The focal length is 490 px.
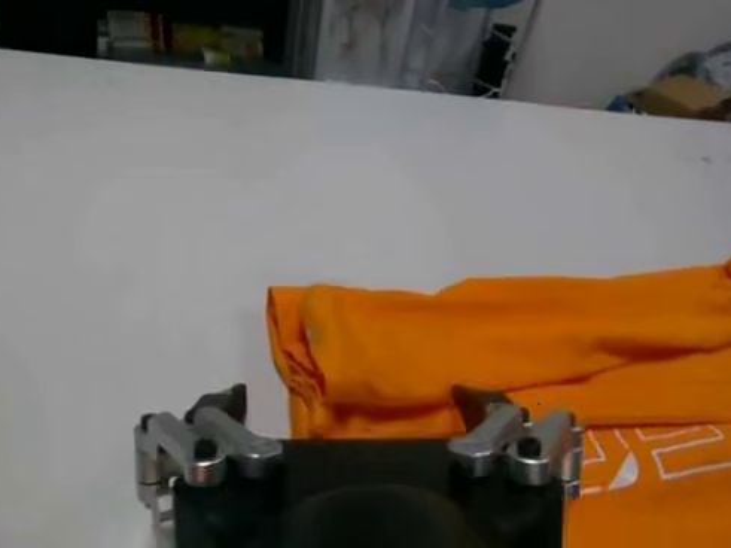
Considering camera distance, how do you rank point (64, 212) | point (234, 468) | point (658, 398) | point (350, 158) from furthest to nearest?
point (350, 158) > point (64, 212) > point (658, 398) > point (234, 468)

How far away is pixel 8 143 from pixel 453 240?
1.171 ft

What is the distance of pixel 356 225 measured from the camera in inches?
14.38

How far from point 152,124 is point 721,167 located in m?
0.649

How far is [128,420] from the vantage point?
20.7 cm

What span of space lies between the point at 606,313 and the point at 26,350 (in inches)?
12.99

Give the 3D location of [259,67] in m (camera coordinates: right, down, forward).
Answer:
(-0.364, -0.705, 1.651)

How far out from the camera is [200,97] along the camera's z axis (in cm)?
50.2

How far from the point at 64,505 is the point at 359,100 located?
0.510 m

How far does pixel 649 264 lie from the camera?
40.1 centimetres

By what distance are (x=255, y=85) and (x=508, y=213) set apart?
0.328m

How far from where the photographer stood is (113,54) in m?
1.530

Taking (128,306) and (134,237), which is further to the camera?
(134,237)

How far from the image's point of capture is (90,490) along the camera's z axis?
18.1 centimetres

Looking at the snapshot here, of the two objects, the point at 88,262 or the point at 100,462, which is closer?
the point at 100,462

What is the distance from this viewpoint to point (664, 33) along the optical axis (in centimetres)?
224.8

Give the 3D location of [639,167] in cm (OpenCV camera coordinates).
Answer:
(30.5, -11.9, 57.0)

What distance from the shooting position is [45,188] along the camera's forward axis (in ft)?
1.076

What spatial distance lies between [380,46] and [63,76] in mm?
1301

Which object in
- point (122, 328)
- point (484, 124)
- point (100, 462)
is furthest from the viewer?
point (484, 124)

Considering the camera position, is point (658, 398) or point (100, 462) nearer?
point (100, 462)

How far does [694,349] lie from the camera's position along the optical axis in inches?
12.19

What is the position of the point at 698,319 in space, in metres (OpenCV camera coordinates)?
(0.215, 0.029, 0.331)
